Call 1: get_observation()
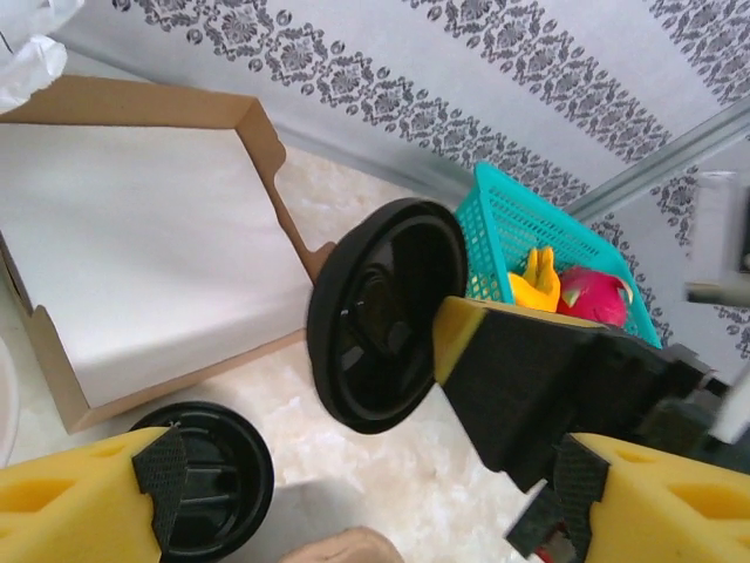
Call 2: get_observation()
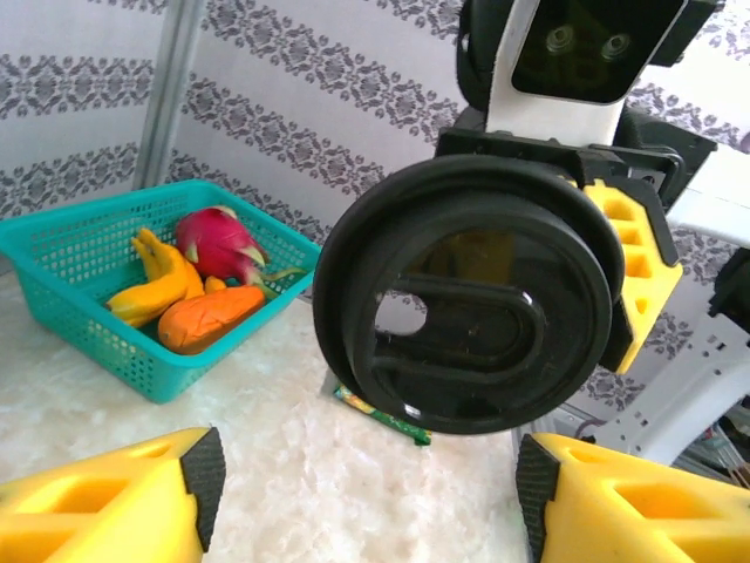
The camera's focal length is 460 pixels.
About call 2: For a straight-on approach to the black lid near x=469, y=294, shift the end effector 2.6 cm right and 1.6 cm up.
